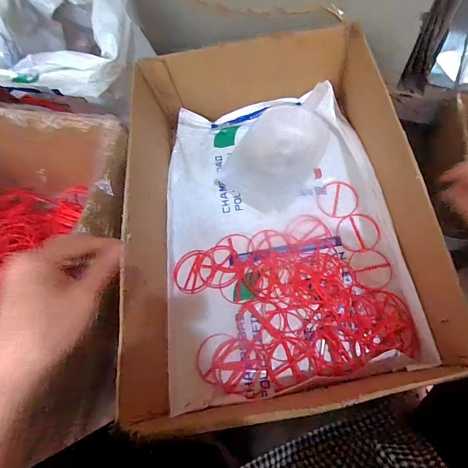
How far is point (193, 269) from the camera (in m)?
0.594
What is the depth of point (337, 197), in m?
0.649
